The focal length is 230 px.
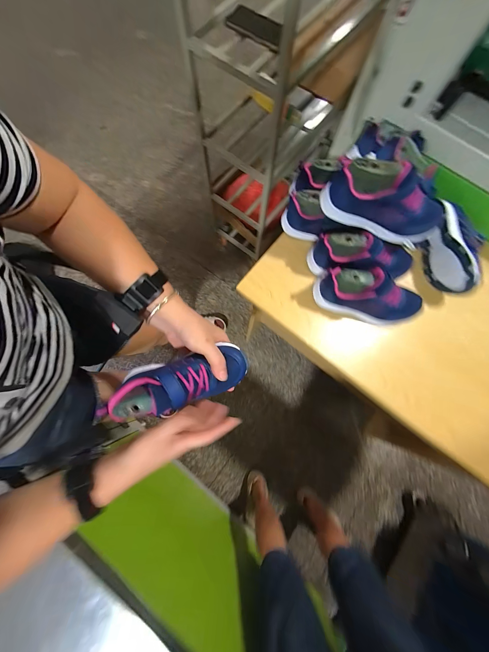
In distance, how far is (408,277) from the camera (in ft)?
1.640

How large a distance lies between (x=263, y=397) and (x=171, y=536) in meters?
0.631

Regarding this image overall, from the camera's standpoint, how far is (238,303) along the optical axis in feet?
4.235

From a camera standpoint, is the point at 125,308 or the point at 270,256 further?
the point at 270,256

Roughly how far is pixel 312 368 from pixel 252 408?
14.36 inches

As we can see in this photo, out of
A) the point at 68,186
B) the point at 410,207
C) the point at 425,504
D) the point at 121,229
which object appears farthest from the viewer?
the point at 425,504

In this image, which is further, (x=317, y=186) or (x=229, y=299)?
(x=229, y=299)

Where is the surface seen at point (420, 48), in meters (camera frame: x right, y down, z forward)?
(0.303, -0.478, 0.400)

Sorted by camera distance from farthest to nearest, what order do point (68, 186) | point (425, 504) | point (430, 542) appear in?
point (425, 504) → point (430, 542) → point (68, 186)

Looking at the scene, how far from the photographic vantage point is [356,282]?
0.419 meters

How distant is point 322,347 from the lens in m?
0.474

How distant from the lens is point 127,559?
678 mm

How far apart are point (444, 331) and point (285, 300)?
34.5 cm

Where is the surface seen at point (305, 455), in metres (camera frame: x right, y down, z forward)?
(0.285, 0.605, 1.083)

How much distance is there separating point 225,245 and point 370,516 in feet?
5.131

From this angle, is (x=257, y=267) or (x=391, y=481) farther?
(x=391, y=481)

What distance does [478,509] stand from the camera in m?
1.104

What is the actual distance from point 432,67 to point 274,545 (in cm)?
119.7

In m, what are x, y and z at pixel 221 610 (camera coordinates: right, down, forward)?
(-0.060, 0.731, 0.598)

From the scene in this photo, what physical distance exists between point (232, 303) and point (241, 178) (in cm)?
60.4

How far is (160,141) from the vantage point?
1566 mm

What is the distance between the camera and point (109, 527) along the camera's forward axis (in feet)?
2.527

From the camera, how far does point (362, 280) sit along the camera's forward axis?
0.427 meters
